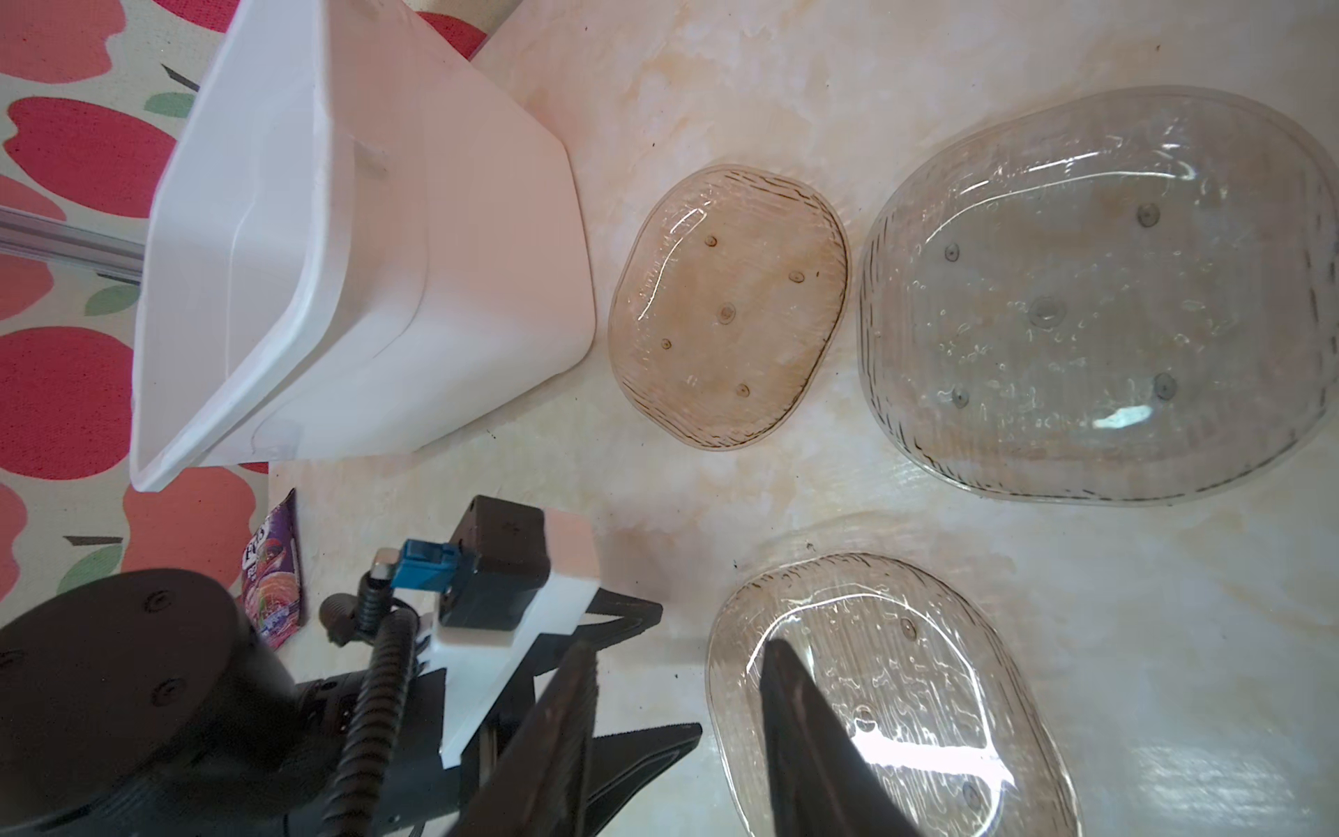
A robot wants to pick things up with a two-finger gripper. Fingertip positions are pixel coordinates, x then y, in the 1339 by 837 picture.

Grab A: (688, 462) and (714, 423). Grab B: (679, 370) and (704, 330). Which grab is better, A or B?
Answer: A

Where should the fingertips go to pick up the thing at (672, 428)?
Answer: [[673, 455], [699, 414]]

